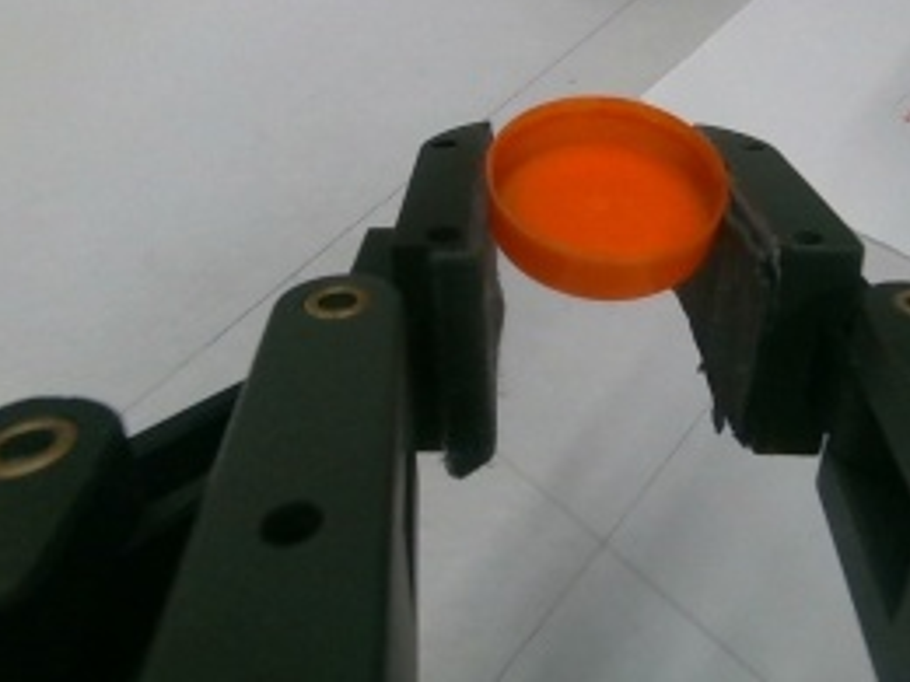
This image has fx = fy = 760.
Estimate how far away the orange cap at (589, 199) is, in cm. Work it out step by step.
True size ~ 2.6 cm
Opposite edges: (491, 199), (726, 199)
Size in the image = 726 - 491 = 235 px
Depth = focal length * true size / size in the image = 760 * 2.6 / 235 = 8.4 cm
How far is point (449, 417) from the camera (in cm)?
8.2
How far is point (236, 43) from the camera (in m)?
0.220
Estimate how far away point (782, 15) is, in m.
0.235
